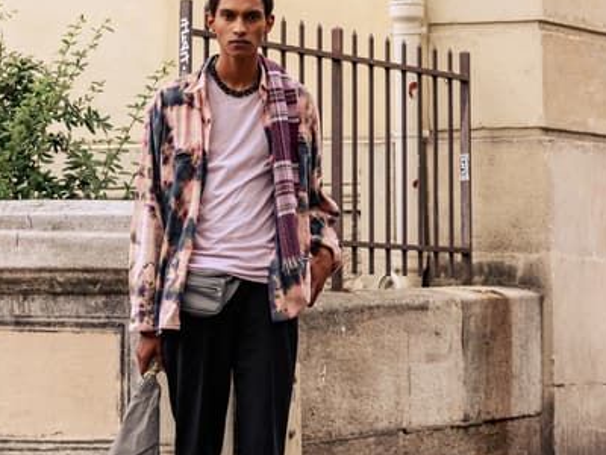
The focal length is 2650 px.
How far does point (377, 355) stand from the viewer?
35.5ft

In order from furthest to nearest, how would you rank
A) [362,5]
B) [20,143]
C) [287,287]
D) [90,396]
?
[362,5]
[20,143]
[90,396]
[287,287]

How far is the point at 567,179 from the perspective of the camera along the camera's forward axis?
41.9 feet

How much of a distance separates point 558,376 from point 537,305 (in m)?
0.40

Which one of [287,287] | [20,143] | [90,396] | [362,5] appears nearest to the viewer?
[287,287]

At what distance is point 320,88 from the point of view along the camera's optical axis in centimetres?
1098

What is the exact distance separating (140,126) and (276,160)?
5.81 meters

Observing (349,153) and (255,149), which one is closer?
(255,149)

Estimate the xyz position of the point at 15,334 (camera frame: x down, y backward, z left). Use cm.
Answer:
(36, -888, 96)

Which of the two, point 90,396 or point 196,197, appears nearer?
point 196,197

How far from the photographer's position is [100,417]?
876cm

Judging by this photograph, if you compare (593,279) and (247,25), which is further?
(593,279)

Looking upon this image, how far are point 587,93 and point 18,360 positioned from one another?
501 centimetres

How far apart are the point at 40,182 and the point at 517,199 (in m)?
2.55

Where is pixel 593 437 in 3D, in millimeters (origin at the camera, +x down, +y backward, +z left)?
(1014, -12841, -1402)

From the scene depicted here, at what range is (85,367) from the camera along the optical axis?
8.79 metres

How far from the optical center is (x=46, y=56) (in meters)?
13.7

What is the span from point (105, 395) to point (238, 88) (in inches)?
65.4

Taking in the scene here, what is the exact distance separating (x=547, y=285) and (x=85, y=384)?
4202mm

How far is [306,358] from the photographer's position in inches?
401

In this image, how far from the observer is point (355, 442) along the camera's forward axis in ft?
34.9

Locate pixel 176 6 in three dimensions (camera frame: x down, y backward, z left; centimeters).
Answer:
(-110, -1322, 63)

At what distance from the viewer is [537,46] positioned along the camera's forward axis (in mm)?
12757
